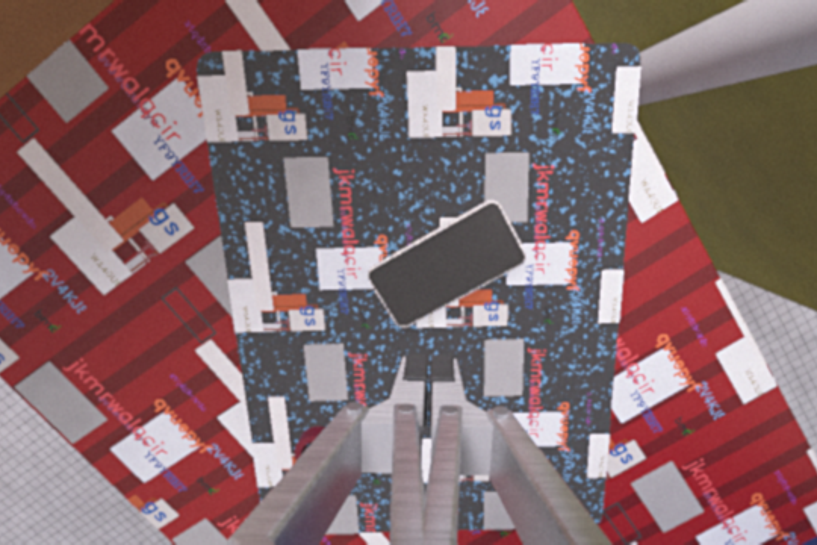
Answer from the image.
[INFO] fingers to the phone @ [447, 264] forward along the gripper's pointing direction: 294 mm.
[INFO] fingers to the spot at [593, 182] forward along the gripper's pointing direction: 303 mm.
[INFO] fingers to the spot at [392, 147] forward along the gripper's pointing direction: 302 mm.
[INFO] fingers to the spot at [265, 18] forward along the gripper's pointing direction: 303 mm.
[INFO] lateral and vertical end effector move to the spot at [593, 182]: Right by 161 mm, up by 54 mm.
[INFO] lateral move to align with the phone @ [447, 264]: Right by 14 mm.
